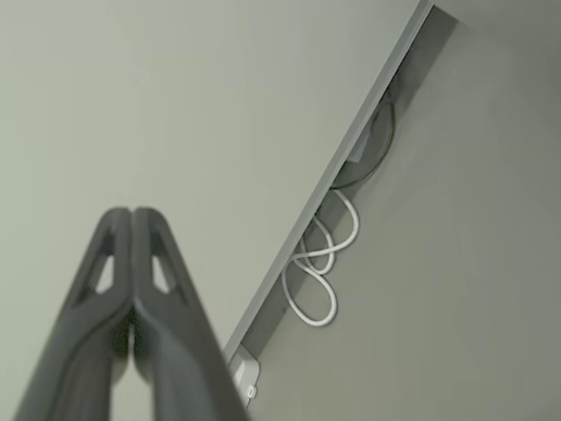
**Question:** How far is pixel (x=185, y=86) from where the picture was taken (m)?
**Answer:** I'd say 0.665 meters.

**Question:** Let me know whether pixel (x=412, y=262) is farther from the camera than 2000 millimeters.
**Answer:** No.

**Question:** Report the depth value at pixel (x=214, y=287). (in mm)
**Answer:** I'd estimate 825 millimeters.

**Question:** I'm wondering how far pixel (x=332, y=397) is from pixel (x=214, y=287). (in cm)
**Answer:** Estimated: 22.2 centimeters.

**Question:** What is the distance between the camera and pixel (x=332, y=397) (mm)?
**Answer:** It's roughly 783 millimeters from the lens.

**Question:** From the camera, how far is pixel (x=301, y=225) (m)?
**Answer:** The depth is 0.828 meters.

